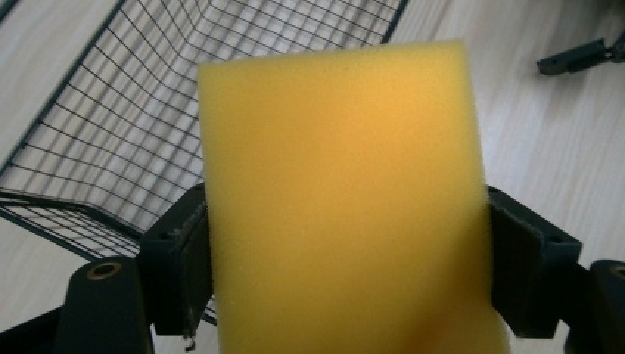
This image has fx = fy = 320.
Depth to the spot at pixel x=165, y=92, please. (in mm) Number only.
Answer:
249
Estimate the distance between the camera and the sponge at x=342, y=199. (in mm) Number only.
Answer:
76
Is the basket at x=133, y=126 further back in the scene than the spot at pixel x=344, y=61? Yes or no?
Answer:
Yes.
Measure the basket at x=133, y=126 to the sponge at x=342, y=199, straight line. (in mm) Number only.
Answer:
225
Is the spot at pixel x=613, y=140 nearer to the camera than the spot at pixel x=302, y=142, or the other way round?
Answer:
spot at pixel x=302, y=142
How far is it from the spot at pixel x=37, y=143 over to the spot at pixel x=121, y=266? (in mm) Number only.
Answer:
248
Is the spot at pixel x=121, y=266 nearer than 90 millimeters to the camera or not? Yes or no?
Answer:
Yes.
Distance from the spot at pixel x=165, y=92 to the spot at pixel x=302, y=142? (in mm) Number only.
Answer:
214
